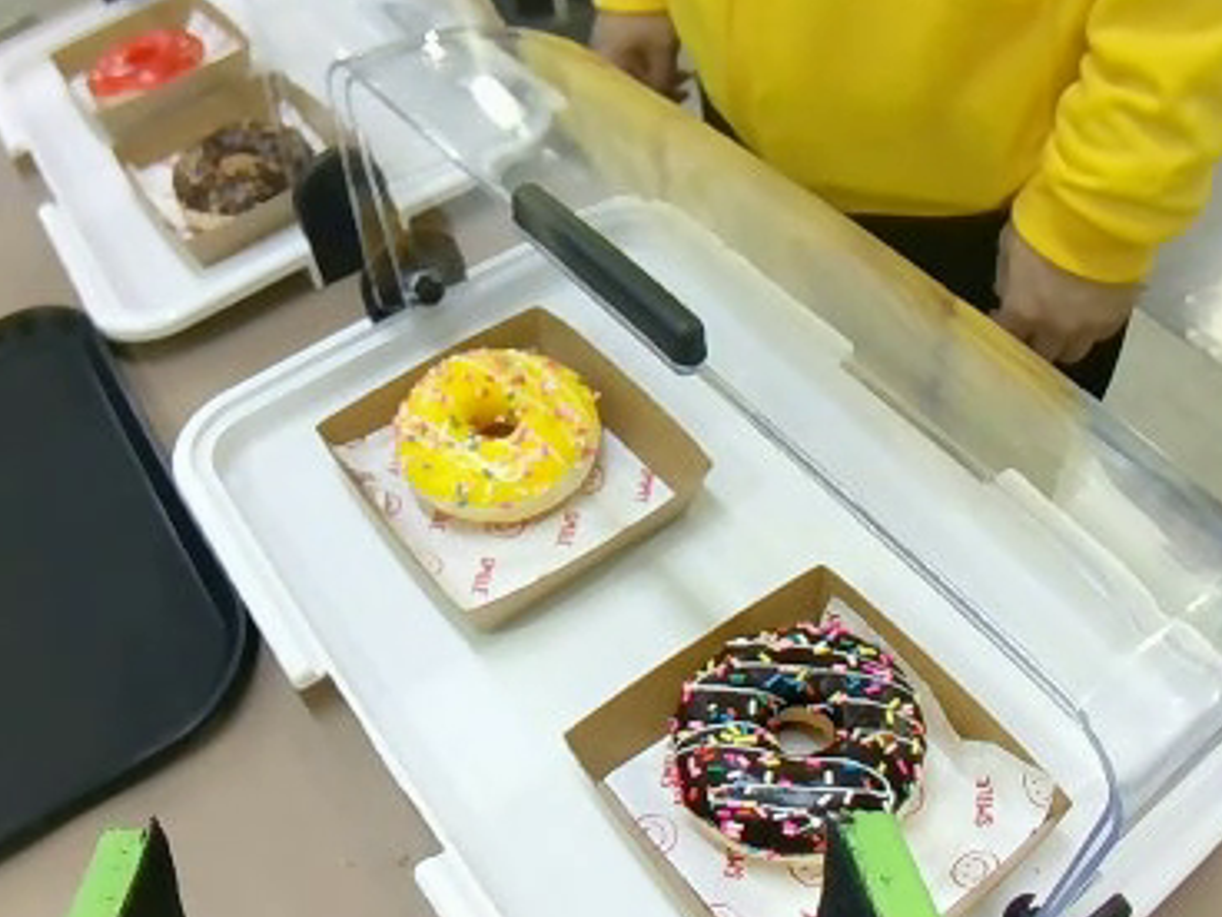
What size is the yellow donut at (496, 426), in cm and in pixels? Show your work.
Physical size ~ 9.5 cm
Edges: (396, 436), (599, 436)
Size in the image = 599 - 396 = 203 px
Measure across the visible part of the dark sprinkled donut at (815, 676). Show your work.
Physical size ~ 9.7 cm
Edges: (677, 770), (922, 711)
Size in the image = sqrt((922 - 677)**2 + (770 - 711)**2) = 252 px
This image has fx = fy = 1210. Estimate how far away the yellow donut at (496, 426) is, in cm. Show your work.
Depth = focal length * physical size / size in the image = 1210 * 9.5 / 203 = 56.6 cm
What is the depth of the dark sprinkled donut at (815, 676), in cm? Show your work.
Depth = focal length * physical size / size in the image = 1210 * 9.7 / 252 = 46.6 cm
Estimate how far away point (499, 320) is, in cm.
65.8
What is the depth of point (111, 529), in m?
0.606
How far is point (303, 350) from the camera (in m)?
0.639
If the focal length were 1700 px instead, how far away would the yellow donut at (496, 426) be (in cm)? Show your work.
Depth = focal length * physical size / size in the image = 1700 * 9.5 / 203 = 79.6 cm
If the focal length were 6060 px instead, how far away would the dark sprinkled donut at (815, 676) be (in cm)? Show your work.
Depth = focal length * physical size / size in the image = 6060 * 9.7 / 252 = 233.3 cm
